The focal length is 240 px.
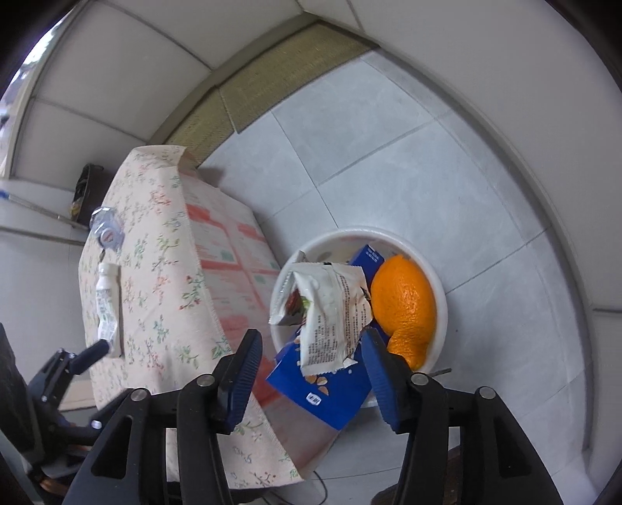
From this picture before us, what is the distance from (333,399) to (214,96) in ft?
3.23

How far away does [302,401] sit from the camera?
0.18 meters

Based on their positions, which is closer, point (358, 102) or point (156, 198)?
point (156, 198)

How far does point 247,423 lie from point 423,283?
20.4 centimetres

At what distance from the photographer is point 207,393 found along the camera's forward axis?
2.63 inches

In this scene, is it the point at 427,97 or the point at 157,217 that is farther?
the point at 427,97

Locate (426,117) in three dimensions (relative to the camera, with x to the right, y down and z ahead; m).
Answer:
(0.228, -0.311, 0.365)

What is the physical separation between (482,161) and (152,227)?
0.54 meters

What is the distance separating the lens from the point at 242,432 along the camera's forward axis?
0.590ft

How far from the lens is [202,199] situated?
0.33m

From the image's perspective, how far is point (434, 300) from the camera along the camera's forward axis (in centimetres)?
19.0

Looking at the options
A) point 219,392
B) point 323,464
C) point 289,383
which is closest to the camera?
point 219,392

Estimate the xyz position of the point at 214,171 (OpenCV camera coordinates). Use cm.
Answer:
(-27.4, -28.6, 59.2)

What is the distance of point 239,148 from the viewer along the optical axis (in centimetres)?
56.1

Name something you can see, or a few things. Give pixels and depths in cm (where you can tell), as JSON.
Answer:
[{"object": "grey tiled floor", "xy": [389, 163], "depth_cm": 39.6}, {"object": "white wrapper", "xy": [334, 319]}, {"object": "white tube", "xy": [107, 307], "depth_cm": 28.3}, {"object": "blue box", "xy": [327, 389], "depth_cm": 19.2}, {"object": "white bin", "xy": [437, 299], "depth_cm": 19.0}, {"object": "orange", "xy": [404, 307], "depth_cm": 19.2}]

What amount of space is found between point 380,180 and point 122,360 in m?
0.56

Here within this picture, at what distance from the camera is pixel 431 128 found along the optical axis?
0.36 meters

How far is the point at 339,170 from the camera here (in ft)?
1.43
